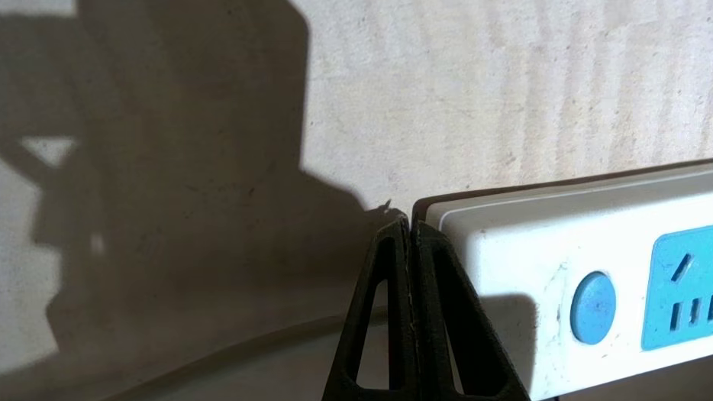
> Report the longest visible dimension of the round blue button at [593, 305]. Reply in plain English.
It comes to about 21 mm.
